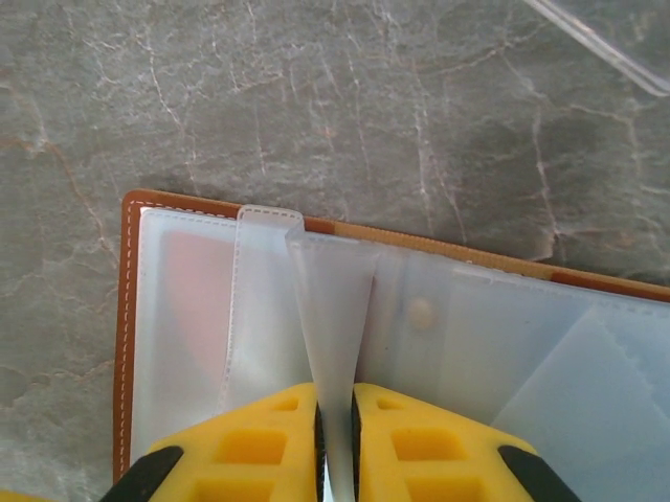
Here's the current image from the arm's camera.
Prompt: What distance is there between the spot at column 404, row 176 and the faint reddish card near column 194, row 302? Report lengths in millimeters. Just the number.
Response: 62

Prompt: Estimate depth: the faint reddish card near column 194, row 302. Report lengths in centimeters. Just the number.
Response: 10.5

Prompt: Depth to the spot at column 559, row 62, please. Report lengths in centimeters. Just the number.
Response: 7.1

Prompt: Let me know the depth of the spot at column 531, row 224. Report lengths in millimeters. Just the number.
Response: 76

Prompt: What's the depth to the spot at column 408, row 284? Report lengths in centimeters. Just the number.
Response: 8.4

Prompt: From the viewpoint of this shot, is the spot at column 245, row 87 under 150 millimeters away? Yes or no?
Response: yes

